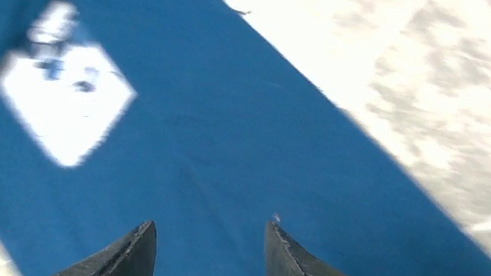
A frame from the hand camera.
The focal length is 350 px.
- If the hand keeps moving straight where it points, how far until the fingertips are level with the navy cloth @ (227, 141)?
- Approx. 108 mm.
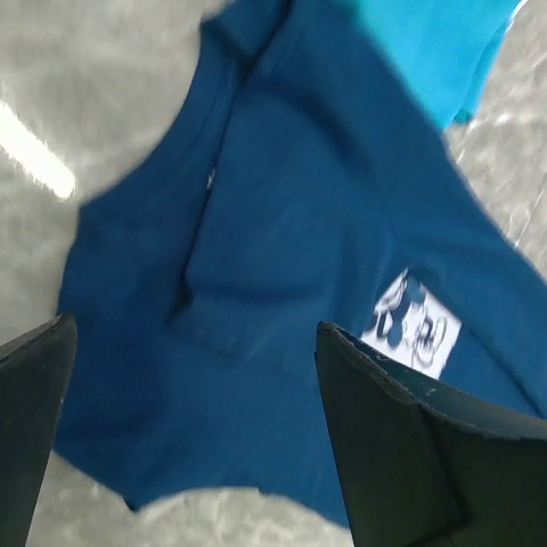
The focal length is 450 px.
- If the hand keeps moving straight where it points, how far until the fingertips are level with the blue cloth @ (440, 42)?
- Approx. 253 mm.
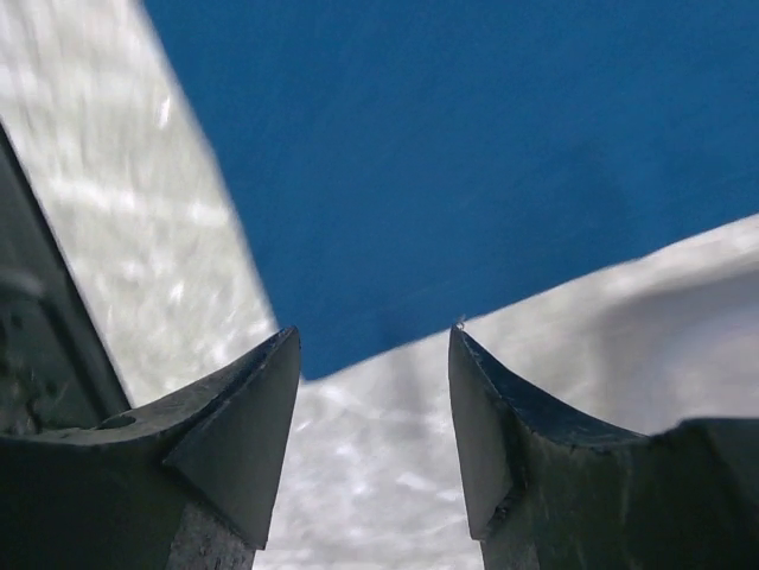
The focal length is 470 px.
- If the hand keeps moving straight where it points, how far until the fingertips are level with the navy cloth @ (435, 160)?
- Approx. 108 mm.
